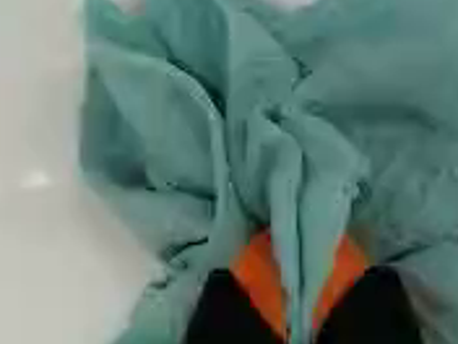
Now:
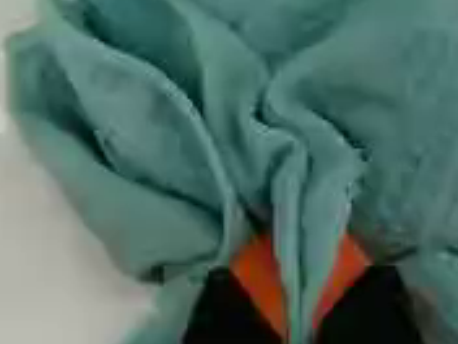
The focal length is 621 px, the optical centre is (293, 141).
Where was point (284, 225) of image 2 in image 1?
moved
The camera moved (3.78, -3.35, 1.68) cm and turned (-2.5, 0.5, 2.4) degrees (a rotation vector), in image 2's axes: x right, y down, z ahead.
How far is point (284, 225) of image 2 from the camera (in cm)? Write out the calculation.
Same point in image 1: it moved, so can't triangulate
Depth by eye ≈ 14.2 cm
